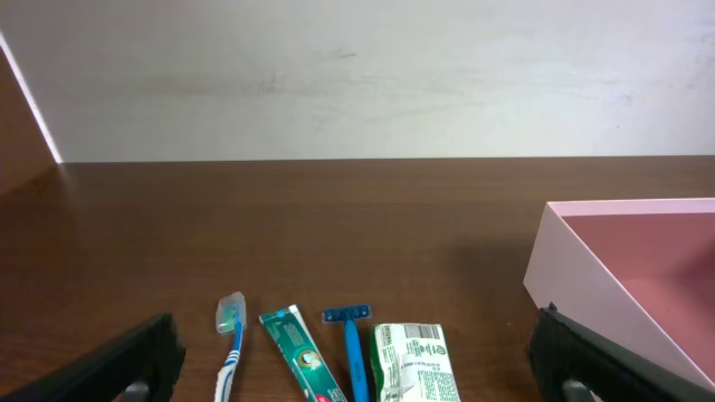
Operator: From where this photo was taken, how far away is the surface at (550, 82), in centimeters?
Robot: 55.3 cm, roughly.
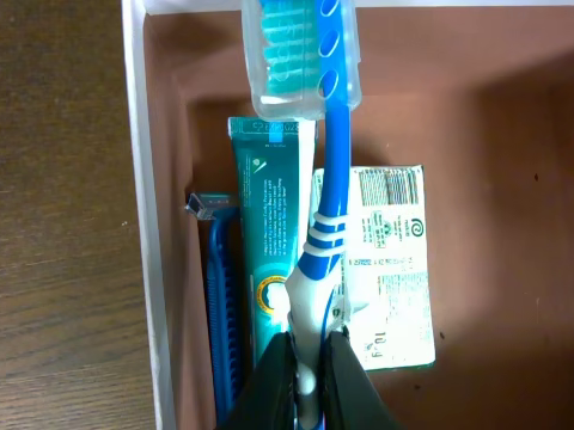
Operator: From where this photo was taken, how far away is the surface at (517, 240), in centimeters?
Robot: 19.5 cm, roughly.
